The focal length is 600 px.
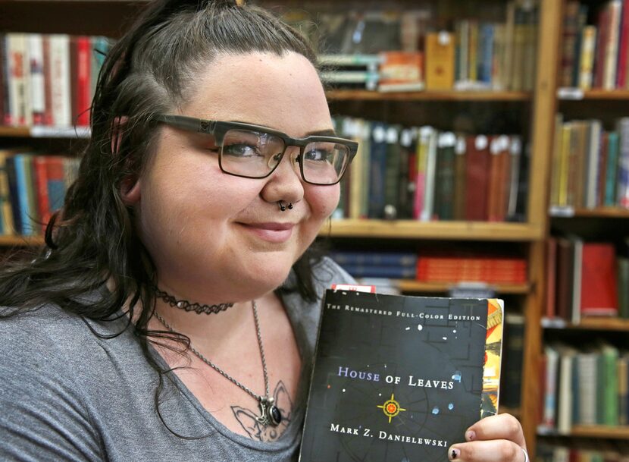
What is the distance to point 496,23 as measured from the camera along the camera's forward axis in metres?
2.29

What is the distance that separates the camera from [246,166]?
81 cm

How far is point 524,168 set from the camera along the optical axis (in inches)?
90.4

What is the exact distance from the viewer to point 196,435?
2.77 ft

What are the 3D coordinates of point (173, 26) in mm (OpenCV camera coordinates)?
(-212, -307, 896)

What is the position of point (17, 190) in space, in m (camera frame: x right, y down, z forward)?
(-1.17, -0.16, 2.34)

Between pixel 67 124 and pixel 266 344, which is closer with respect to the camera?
pixel 266 344

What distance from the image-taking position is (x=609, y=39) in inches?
88.4

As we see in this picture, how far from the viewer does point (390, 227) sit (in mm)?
2320

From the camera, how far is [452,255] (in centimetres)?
238

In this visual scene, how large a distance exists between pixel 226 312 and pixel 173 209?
0.25 m

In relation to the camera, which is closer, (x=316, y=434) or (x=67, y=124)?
(x=316, y=434)

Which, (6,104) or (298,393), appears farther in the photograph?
(6,104)

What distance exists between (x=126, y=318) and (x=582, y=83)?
2029 millimetres

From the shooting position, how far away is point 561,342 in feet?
8.34

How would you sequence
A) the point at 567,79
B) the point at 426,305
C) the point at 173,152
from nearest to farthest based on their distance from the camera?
1. the point at 173,152
2. the point at 426,305
3. the point at 567,79

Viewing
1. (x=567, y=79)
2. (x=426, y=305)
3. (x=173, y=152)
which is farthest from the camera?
(x=567, y=79)

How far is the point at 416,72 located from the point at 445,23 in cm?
23

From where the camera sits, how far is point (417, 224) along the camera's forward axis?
2330 millimetres

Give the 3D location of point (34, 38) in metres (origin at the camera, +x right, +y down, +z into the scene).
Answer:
(-1.07, -0.74, 2.28)

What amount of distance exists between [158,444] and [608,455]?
7.24 feet

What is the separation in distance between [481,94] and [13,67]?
5.96 feet

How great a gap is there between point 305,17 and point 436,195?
0.85 meters
